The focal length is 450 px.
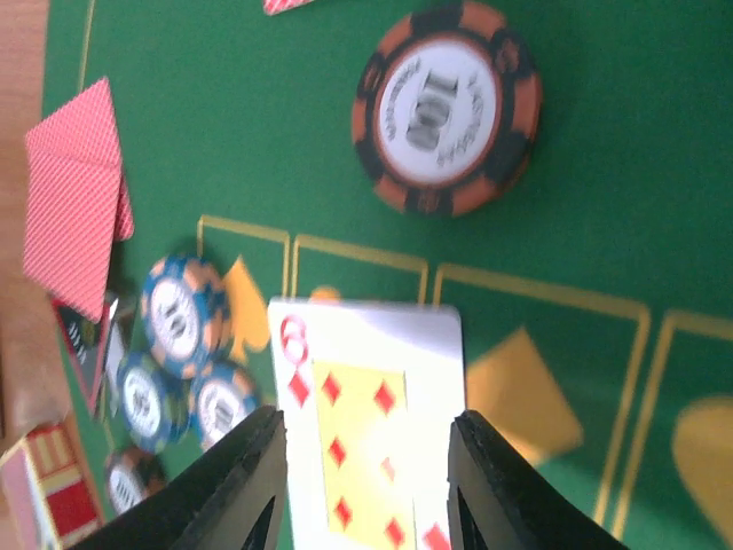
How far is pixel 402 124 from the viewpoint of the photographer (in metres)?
0.092

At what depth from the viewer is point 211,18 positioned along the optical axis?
13.6cm

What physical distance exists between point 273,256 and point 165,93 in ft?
0.241

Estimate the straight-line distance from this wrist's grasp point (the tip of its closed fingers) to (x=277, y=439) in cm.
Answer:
2.0

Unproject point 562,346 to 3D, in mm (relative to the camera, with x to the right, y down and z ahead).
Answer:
(40, 15, 90)

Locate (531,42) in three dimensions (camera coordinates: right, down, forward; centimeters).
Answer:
(3.2, -4.4, 8.5)

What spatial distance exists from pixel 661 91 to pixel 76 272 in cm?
21.5

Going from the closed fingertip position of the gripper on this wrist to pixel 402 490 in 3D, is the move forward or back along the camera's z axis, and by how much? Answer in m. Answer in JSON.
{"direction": "forward", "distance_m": 0.024}

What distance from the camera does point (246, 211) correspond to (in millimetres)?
139

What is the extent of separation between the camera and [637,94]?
0.252 ft

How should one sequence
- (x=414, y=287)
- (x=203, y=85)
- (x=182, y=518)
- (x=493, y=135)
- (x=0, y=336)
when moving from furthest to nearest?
(x=0, y=336), (x=203, y=85), (x=414, y=287), (x=493, y=135), (x=182, y=518)

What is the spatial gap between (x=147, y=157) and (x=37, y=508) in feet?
0.705

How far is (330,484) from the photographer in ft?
0.440

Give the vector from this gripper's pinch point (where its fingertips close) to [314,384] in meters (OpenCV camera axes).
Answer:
(-0.017, -0.001, 0.037)

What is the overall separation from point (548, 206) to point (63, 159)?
0.209 m

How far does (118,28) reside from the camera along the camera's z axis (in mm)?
165

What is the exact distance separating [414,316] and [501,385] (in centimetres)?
2.5

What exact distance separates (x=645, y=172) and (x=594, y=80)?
19 millimetres

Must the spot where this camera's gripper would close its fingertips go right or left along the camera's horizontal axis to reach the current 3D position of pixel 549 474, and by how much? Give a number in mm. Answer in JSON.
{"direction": "right", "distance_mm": 38}

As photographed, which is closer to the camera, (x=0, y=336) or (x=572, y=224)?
(x=572, y=224)

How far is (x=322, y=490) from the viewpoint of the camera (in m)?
0.137

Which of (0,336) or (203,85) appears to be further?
(0,336)

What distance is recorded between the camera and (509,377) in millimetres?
98

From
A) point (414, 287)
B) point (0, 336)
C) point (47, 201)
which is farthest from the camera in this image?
point (0, 336)

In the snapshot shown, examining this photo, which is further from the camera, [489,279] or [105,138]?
[105,138]

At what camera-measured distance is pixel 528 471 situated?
2.59 inches

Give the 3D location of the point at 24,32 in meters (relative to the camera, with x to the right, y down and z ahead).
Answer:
(-0.165, -0.116, 0.214)
